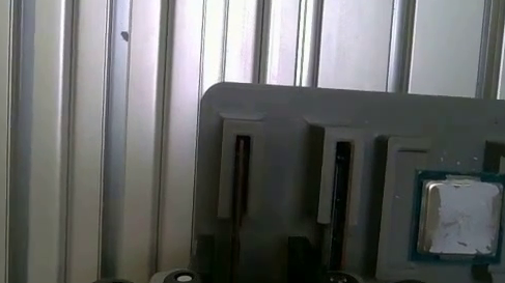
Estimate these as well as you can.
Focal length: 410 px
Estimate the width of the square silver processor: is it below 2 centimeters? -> no
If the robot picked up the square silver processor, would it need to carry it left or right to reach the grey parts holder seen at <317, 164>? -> left
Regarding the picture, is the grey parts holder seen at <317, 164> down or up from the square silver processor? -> up
